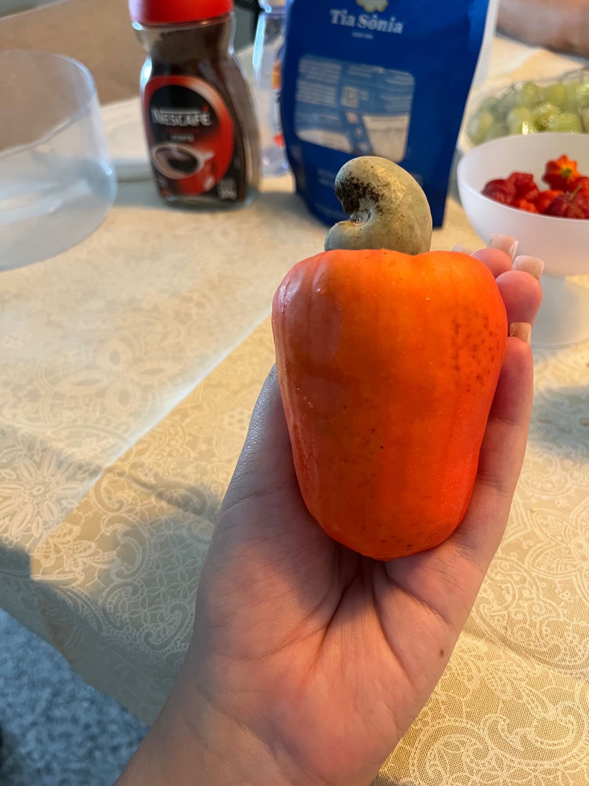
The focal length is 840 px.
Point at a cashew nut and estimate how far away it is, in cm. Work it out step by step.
Position in the image: (380, 208)
Edges: (337, 173), (428, 247)
Span in the image = √((428 − 337)² + (247 − 173)²) = 117 px
Physical span ≈ 3.7 cm
Distance = focal length × physical span / span in the image = 840 × 3.7 / 117 = 26.6 cm
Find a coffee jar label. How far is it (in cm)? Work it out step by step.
Position in the image: (191, 138)
Edges: (165, 77), (219, 198)
Span in the image = √((219 − 165)² + (198 − 77)²) = 133 px
Physical span ≈ 7.4 cm
Distance = focal length × physical span / span in the image = 840 × 7.4 / 133 = 46.7 cm
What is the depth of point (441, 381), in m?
0.256
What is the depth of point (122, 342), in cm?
42.3
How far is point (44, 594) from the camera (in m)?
0.332
